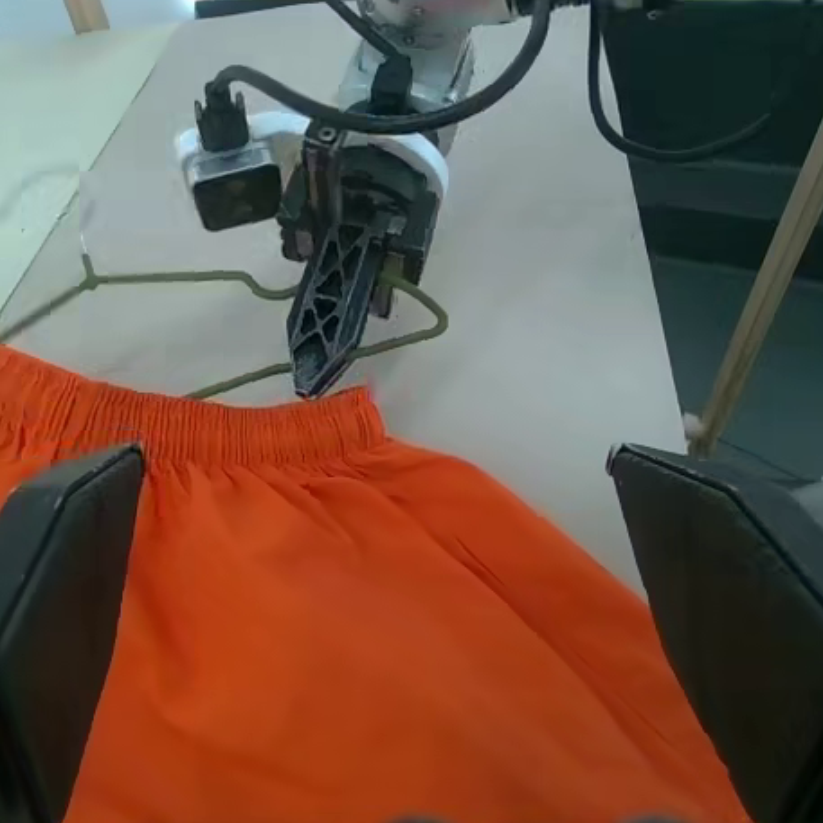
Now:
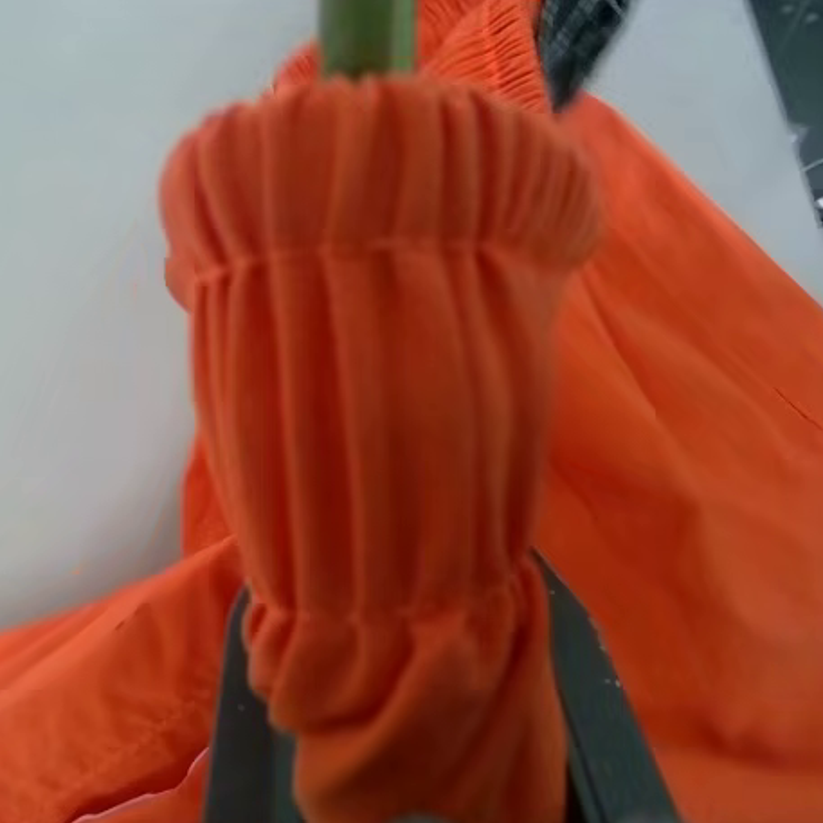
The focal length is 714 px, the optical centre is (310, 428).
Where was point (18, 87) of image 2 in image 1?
[155, 312]
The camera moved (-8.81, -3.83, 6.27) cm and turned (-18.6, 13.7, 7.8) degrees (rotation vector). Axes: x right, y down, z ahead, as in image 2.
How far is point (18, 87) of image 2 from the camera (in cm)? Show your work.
Match in image 1: (155, 312)
Lens distortion: small
With the camera's turn undone = (155, 312) rotated by (18.6, -13.7, -7.8) degrees = (-106, 67)
Parallax in x = -106 − 18 = -124 px
Pixels from centre = -106 − 310 = -416 px
Depth = (focal length × move right − pixels from centre × move ahead) / parallax = (714 × (-8.81) − (-416) × 6.27) / (-124) = (-6290.34 − (-2608.32)) / (-124) = -3682.02 / (-124) = 29.7 cm
